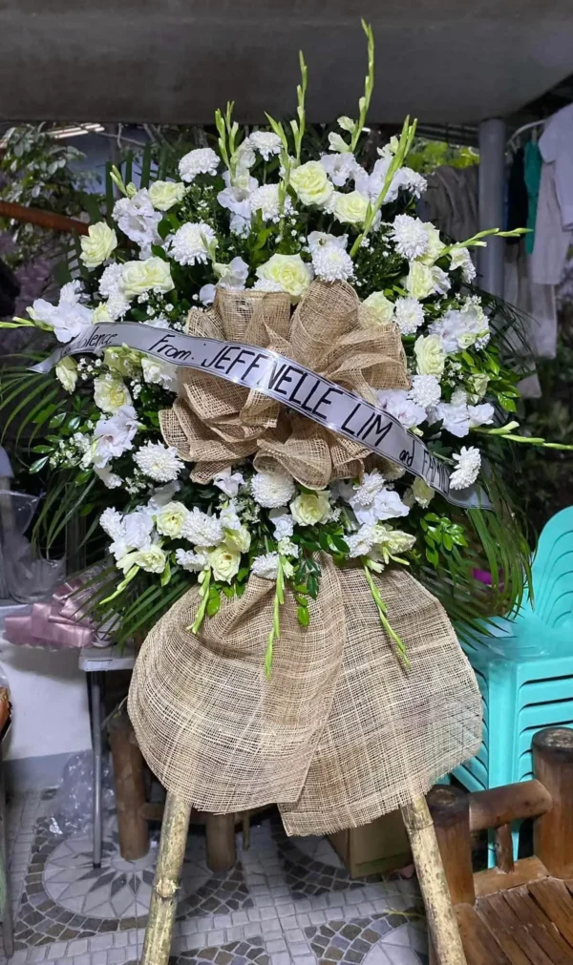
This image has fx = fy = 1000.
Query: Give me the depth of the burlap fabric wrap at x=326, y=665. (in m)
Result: 1.82 m
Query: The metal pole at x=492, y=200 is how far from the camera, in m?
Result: 2.98 m
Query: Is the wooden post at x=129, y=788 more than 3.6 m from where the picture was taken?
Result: nope
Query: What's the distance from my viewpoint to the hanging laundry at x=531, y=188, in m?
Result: 3.08 m
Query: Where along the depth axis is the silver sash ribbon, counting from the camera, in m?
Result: 1.61 m
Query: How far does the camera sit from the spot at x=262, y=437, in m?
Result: 1.71 m
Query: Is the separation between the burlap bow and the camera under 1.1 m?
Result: nope
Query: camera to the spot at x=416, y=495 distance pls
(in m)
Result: 1.81 m
